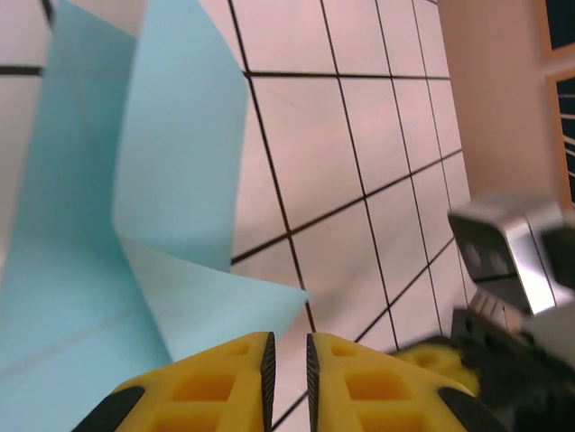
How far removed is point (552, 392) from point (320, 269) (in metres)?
0.14

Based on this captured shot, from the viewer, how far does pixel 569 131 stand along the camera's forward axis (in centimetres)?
48.3

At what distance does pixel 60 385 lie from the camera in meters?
0.13

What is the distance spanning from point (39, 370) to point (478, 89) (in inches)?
23.73

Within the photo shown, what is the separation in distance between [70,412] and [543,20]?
62.8 centimetres

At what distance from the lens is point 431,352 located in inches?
6.20

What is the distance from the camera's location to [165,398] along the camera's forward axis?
0.200 ft

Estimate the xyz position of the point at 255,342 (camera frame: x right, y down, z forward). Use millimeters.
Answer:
(-7, 29, 82)

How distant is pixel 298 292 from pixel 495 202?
127 millimetres

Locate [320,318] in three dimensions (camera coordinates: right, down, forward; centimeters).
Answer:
(2.3, 7.0, 24.4)

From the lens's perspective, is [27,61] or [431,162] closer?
[27,61]

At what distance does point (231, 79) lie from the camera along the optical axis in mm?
203

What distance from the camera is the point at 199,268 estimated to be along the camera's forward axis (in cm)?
17.7

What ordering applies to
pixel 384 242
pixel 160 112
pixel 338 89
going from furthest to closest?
pixel 384 242, pixel 338 89, pixel 160 112

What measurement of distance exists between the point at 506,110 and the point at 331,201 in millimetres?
409

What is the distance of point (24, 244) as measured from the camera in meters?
0.12

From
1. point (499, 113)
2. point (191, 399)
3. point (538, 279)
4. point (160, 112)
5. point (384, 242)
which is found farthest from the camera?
point (499, 113)

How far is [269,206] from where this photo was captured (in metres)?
0.22

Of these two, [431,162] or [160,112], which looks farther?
[431,162]

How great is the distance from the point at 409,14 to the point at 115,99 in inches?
14.88

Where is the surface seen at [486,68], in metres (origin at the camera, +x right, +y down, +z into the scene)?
(0.291, -0.215, 0.517)

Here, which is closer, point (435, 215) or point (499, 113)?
point (435, 215)

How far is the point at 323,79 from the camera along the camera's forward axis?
27.0 cm
